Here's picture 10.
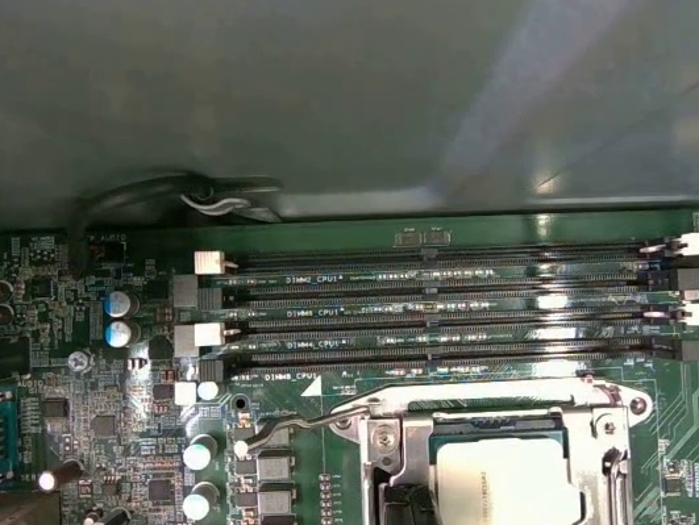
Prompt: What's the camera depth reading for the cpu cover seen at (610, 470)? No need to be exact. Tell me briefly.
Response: Its depth is about 15cm.

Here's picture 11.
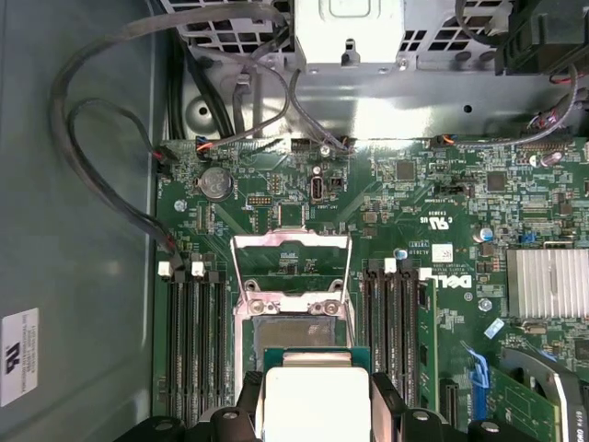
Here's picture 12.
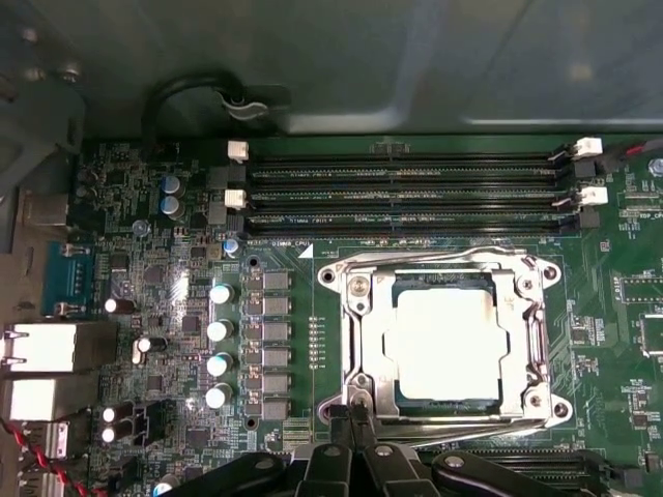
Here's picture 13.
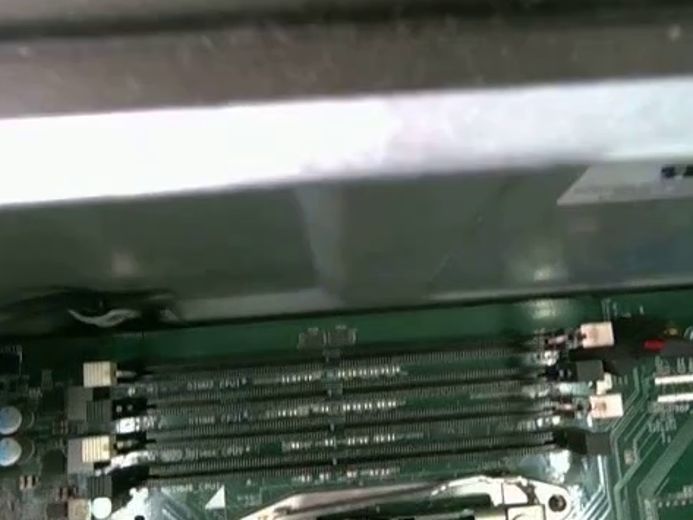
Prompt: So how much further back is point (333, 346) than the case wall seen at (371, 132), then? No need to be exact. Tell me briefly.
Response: 14cm more distance.

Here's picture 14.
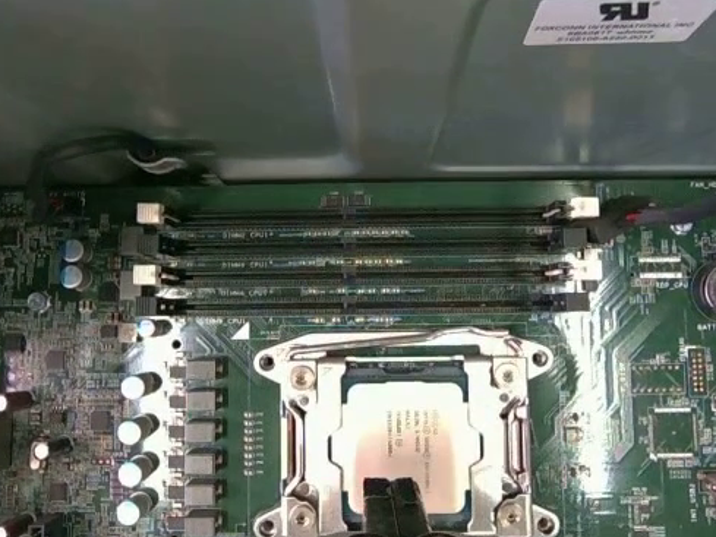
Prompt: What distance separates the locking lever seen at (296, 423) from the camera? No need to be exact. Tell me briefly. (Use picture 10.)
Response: Around 16cm.

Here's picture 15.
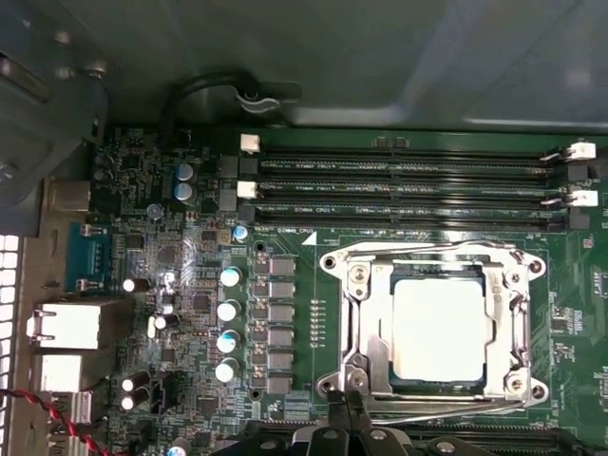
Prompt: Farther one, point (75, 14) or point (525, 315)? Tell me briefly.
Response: Point (525, 315) is the farther one.

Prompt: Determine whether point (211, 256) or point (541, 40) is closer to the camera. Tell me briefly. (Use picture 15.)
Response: I'd say point (541, 40).

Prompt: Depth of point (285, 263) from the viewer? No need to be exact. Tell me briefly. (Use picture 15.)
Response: I'd say 17cm.

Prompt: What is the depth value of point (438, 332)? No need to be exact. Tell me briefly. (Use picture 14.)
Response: It's 20cm away.

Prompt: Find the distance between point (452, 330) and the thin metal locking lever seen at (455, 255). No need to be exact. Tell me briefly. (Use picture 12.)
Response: About 3cm, straight-line.

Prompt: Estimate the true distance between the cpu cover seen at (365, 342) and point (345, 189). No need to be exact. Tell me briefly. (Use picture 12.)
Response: Close to 6cm.

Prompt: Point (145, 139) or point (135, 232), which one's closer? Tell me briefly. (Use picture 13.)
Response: Pretty sure it's point (145, 139).

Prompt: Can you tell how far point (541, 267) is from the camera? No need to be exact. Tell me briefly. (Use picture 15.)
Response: Roughly 17cm from the viewpoint.

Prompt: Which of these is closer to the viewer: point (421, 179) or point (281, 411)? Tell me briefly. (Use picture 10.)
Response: The closer one is point (421, 179).

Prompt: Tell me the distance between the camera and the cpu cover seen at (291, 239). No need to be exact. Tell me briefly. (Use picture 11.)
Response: 23cm from the camera.

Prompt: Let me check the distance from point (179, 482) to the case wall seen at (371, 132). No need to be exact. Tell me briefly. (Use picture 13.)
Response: Straight line: 16cm.

